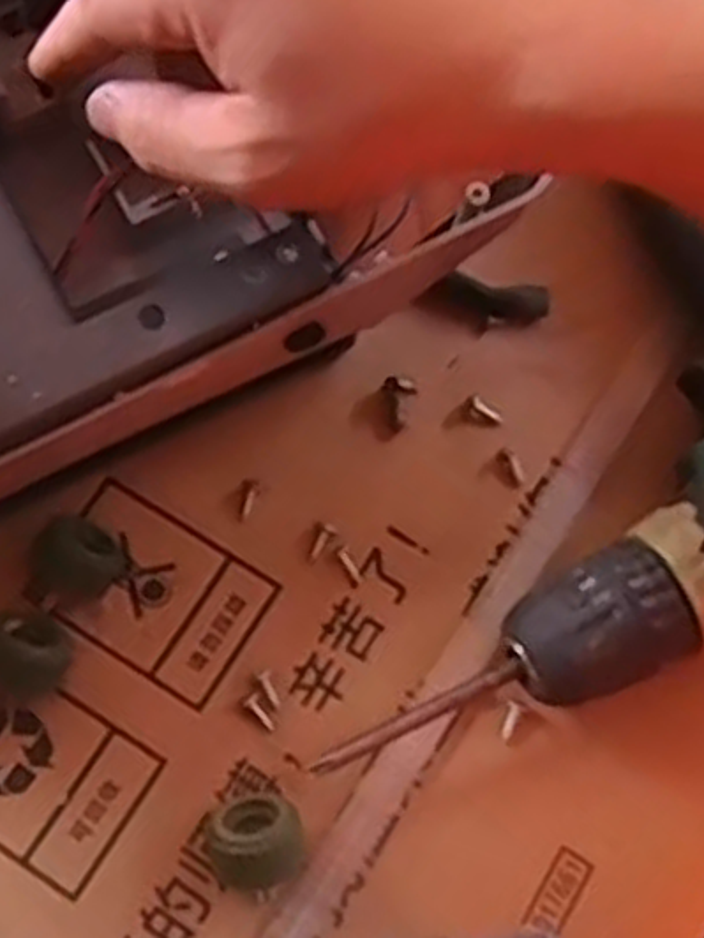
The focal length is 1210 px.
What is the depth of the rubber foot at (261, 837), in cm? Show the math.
Edge pixels: (202, 843), (306, 843)
Real size ≈ 3.0 cm
Size in pixels = 306 - 202 = 104 px
Depth = focal length · real size / size in pixels = 1210 · 3.0 / 104 = 34.9 cm
